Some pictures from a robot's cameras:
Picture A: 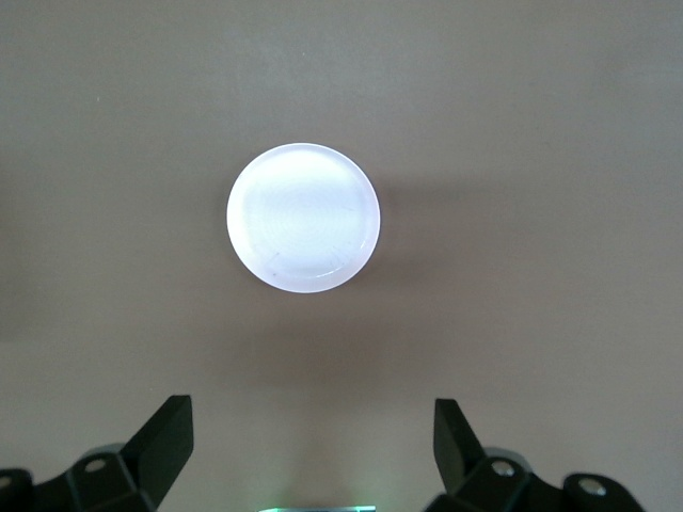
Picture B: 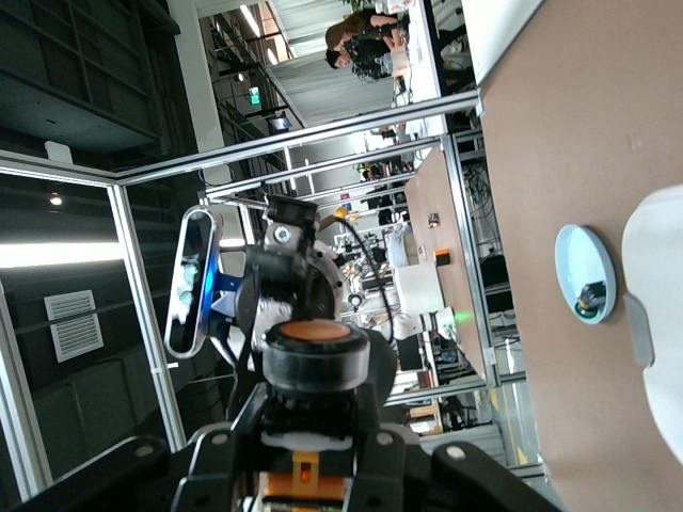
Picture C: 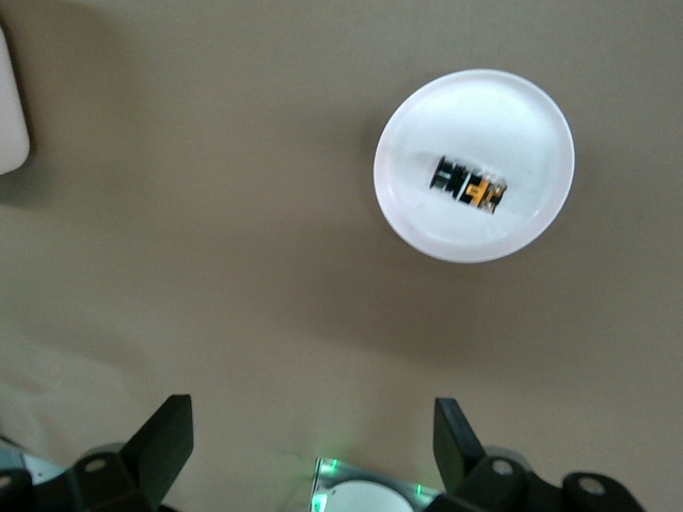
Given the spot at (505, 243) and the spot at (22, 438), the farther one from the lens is the spot at (22, 438).
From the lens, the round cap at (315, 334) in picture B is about 14.5 cm away.
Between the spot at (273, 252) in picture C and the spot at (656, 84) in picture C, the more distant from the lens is the spot at (273, 252) in picture C.
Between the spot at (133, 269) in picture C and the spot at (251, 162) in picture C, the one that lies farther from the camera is the spot at (133, 269) in picture C.
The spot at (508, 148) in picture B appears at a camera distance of 105.5 cm.
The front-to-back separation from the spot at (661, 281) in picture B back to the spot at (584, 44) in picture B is 30.8 cm.
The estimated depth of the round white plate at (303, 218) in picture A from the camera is 51.2 cm.
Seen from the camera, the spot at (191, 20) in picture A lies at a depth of 45.0 cm.
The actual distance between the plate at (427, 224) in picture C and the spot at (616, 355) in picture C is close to 25.6 cm.
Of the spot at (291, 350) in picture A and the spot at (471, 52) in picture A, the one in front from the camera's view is the spot at (471, 52) in picture A.
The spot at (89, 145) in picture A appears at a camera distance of 48.6 cm.
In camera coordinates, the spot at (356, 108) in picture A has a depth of 48.0 cm.
